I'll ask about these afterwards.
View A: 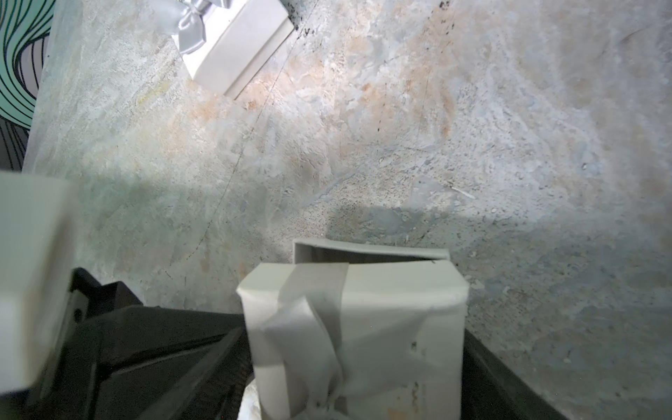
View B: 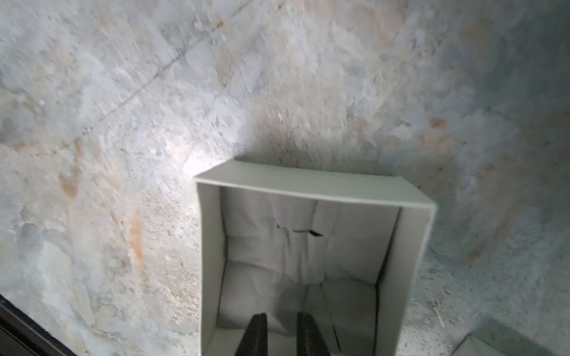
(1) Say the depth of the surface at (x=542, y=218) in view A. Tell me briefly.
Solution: Around 10.7 cm.
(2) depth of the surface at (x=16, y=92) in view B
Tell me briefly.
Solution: I'd estimate 11.3 cm.
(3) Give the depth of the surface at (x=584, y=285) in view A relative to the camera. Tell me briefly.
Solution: I'd estimate 9.9 cm.
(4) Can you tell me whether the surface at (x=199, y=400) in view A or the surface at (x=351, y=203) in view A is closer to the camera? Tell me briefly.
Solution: the surface at (x=199, y=400) in view A
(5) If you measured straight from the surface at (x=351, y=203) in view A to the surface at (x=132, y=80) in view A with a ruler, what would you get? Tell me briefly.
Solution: 29.3 cm or so.
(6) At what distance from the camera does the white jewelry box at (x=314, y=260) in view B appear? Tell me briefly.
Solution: 10.4 cm, roughly.
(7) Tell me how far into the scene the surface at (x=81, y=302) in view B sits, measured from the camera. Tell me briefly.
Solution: I'd estimate 13.6 cm.
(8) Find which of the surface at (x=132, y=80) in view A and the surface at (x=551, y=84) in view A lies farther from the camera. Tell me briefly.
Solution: The surface at (x=132, y=80) in view A sits farther back.
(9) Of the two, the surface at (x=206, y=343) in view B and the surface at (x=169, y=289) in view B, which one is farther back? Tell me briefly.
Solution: The surface at (x=169, y=289) in view B is the more distant one.
